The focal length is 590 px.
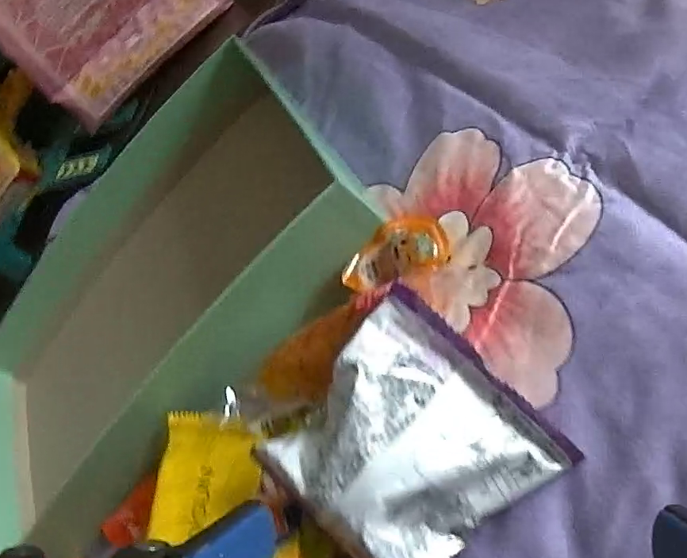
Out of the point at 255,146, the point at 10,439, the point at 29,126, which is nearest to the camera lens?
the point at 255,146

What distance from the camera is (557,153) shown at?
26.6cm

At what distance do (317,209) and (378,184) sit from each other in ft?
0.256

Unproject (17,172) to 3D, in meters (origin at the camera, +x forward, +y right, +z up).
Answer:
(0.575, -0.366, 0.127)

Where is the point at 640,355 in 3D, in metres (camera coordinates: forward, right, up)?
(0.196, 0.109, -0.027)

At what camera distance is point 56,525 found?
0.319 metres

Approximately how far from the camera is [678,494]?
165 mm

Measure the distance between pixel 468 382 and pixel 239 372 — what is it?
0.145 meters

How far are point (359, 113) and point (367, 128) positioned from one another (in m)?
0.019

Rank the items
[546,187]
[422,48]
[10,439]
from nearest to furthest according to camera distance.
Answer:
[546,187]
[422,48]
[10,439]

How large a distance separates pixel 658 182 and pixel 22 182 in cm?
62.4

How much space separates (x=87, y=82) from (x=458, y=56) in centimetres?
42.6

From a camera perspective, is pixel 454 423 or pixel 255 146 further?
pixel 255 146

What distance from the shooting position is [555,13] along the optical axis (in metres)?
0.321

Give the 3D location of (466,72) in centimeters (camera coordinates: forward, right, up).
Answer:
(33.0, 6.7, 12.4)

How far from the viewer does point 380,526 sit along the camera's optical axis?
0.189 m

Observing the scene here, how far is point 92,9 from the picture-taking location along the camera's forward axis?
531 millimetres

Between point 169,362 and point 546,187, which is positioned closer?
point 546,187

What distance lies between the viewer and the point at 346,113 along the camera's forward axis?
1.255 ft

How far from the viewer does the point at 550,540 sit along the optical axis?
18.6cm

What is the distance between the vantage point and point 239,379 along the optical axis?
0.310 metres

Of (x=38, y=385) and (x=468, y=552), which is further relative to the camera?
(x=38, y=385)

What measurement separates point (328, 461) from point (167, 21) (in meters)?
0.565
